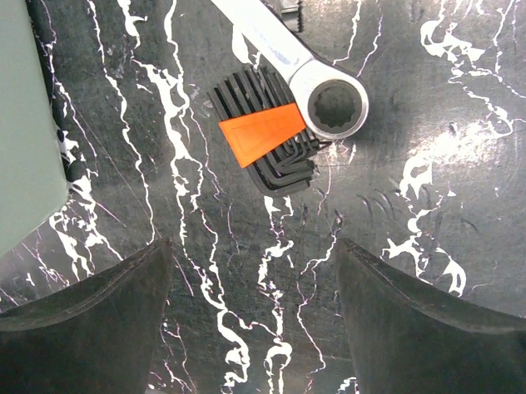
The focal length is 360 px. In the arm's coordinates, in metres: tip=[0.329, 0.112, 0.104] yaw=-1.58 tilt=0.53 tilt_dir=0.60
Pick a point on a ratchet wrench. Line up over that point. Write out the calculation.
Ratchet wrench: at (330, 96)
Going straight down, the gripper lands at: (295, 174)
Offset right in the picture ≈ 0.018 m
Offset up in the picture ≈ 0.047 m
Picture right, in the arm's axes = (cos(yaw), sin(yaw)) = (cos(-1.58), sin(-1.58)) = (-0.009, -1.000)
Picture up, in the arm's axes = (-sin(yaw), cos(yaw)) = (1.000, -0.009)
Move = offset right × picture right + offset up × picture up = 0.018 × (-0.009, -1.000) + 0.047 × (1.000, -0.009) = (0.047, -0.018) m
Target = tip + move = (0.329, 0.112) + (0.047, -0.018) = (0.376, 0.094) m
Distance to move = √(0.047² + (-0.018)²) = 0.050 m
Lined up before the move (within 0.02 m)? 0.050 ≥ 0.02, so no
